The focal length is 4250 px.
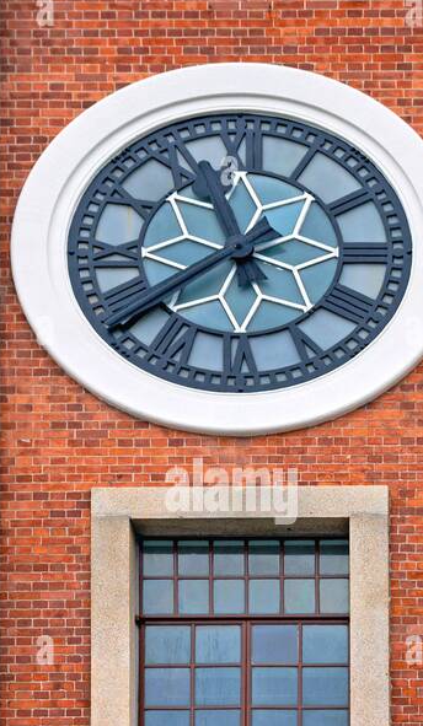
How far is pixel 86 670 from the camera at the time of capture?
39.1 meters

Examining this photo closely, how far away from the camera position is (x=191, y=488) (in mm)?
39488

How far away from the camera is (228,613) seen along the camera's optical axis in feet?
130

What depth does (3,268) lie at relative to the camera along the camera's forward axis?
40.3 meters

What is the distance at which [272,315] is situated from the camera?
4009 cm

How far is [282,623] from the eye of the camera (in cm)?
3949

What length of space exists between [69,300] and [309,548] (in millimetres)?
3266

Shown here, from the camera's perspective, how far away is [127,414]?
39.8m

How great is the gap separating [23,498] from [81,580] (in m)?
0.97

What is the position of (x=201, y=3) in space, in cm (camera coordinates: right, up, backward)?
(-10, 346, -4107)

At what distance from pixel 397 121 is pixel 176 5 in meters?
2.46

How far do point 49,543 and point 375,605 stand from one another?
3.09m

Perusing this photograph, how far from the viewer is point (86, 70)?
134 ft

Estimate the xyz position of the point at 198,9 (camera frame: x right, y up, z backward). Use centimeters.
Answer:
(-12, 340, -4103)

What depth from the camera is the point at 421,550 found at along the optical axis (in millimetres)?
39390

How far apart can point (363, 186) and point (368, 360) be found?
5.75 feet

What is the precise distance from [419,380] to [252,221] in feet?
7.21

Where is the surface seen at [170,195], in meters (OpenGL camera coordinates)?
(-0.39, 1.58, -40.42)
